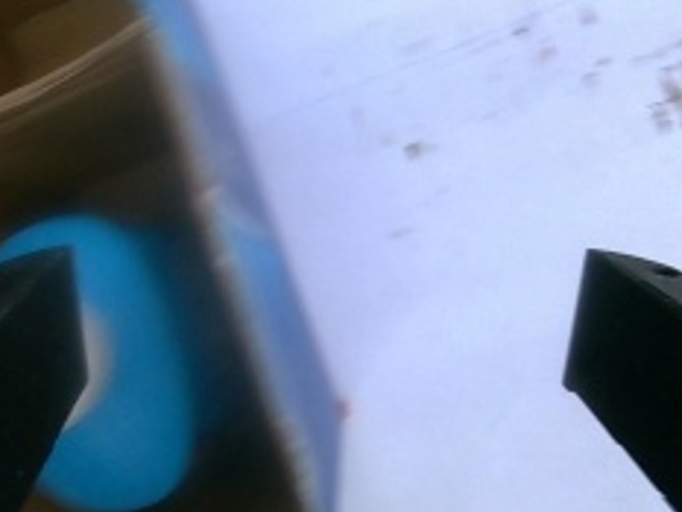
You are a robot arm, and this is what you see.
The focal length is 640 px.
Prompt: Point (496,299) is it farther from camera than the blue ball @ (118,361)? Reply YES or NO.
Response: YES

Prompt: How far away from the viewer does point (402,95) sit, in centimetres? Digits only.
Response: 31.9

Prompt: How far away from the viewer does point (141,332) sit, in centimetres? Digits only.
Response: 16.7

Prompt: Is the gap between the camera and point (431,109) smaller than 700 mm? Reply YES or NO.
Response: YES

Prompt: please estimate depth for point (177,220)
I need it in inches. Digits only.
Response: 12.3

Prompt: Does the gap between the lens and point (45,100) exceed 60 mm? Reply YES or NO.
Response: YES

